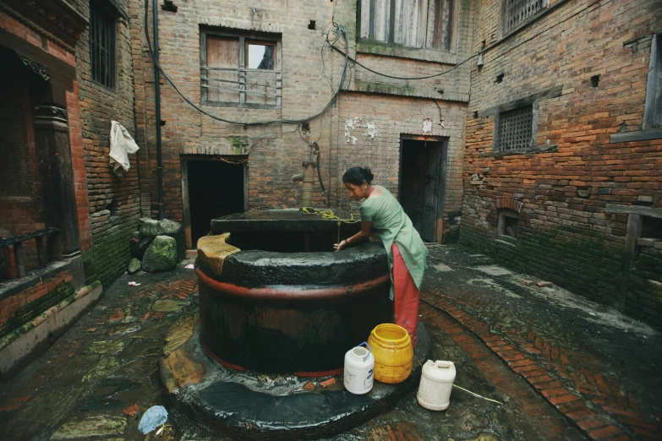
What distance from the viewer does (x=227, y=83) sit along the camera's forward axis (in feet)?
22.5

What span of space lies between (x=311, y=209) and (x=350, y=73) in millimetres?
4304

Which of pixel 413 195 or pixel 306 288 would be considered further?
pixel 413 195

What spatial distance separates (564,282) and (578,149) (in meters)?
2.27

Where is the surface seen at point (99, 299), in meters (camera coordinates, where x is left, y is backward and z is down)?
(3.61, -4.79, 1.23)

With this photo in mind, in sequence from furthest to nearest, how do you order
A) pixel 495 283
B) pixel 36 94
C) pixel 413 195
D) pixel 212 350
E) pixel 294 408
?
pixel 413 195 → pixel 495 283 → pixel 36 94 → pixel 212 350 → pixel 294 408

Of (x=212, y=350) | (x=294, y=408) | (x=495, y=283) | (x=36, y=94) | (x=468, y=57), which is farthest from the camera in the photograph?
(x=468, y=57)

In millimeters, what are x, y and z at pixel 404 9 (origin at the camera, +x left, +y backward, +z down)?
(-1811, -7562, -5193)

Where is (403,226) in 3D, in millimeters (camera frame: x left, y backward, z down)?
(-714, -3016, 62)

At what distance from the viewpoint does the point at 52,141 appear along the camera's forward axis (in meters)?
3.98

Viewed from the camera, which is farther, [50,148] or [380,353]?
[50,148]

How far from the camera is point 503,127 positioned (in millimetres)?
6902

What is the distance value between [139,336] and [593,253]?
6635 mm

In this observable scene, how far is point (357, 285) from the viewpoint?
2.68m

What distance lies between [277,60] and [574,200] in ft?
21.5

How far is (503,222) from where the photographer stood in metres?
6.88

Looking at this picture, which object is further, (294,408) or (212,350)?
(212,350)

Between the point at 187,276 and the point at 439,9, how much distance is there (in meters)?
8.64

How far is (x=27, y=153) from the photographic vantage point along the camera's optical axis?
3943 mm

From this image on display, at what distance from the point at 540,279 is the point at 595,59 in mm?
3752

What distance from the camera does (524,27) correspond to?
20.2ft

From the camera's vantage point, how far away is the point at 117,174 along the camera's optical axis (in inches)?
217

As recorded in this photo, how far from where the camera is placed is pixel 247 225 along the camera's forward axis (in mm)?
3672
